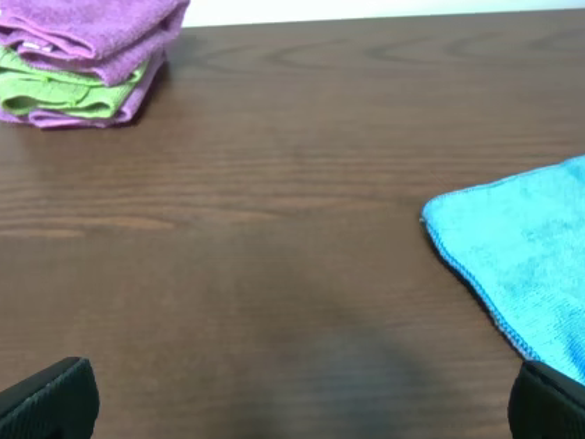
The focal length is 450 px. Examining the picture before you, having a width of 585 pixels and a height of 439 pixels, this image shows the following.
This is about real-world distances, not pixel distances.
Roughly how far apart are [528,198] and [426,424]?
180mm

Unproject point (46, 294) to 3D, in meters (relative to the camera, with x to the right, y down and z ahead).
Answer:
(-0.151, 0.046, 0.278)

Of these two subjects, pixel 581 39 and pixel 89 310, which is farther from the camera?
pixel 581 39

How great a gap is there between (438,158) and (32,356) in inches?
12.44

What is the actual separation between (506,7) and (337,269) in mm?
516

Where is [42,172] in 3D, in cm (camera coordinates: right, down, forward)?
(-20.0, -3.8, 36.4)

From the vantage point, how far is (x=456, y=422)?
0.722 ft

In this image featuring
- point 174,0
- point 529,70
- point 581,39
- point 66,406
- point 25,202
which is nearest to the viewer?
point 66,406

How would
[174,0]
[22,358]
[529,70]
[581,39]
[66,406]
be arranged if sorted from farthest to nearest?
[581,39], [529,70], [174,0], [22,358], [66,406]

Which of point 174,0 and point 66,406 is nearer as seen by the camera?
point 66,406

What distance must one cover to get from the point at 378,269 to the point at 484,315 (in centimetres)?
6.8

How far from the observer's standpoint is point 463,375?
23.8 cm

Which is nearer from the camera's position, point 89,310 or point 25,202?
point 89,310

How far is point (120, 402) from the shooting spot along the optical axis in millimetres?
230

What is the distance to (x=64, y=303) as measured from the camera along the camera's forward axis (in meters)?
0.274

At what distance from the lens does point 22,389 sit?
77 mm

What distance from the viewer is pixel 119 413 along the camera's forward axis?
226 mm

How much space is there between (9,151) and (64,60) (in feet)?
0.301

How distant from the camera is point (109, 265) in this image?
0.964ft

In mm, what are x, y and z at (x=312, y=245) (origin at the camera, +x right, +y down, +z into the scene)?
(14, 18, 305)

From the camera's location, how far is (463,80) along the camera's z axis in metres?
0.465

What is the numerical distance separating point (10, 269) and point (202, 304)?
0.431 feet

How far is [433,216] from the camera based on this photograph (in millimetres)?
307
